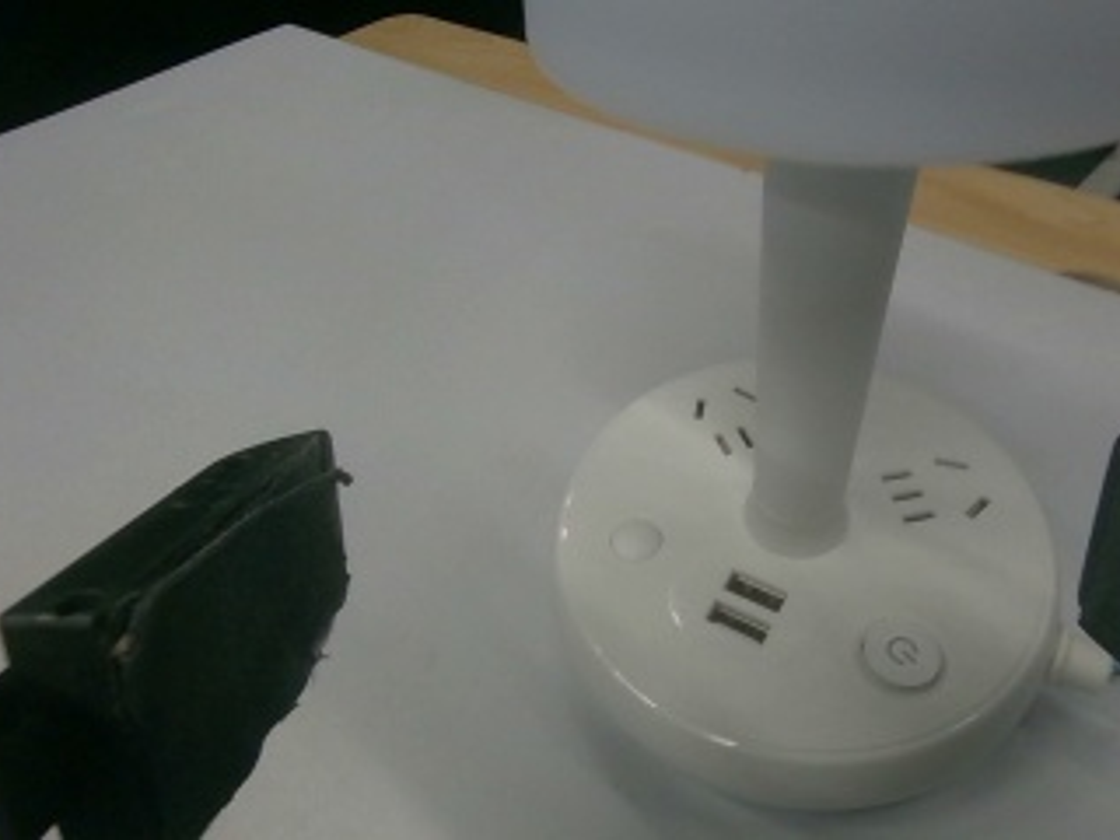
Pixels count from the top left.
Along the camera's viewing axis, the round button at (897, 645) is sixteen centimetres out.
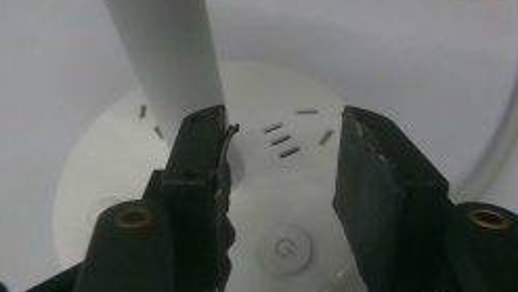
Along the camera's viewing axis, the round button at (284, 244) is fourteen centimetres out.
